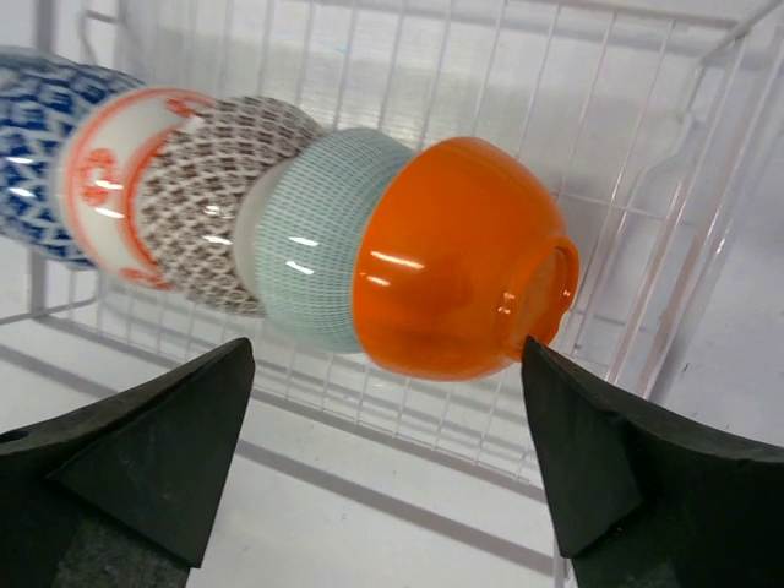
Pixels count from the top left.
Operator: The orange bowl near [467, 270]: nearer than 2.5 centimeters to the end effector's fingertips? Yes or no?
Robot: no
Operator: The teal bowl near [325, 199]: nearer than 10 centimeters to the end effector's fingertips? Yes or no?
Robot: yes
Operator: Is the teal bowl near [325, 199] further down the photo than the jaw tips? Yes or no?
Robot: no
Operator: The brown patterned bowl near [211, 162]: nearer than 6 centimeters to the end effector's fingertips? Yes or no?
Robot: no
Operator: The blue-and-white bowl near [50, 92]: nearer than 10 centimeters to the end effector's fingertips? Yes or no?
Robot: no
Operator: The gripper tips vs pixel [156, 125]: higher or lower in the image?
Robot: lower
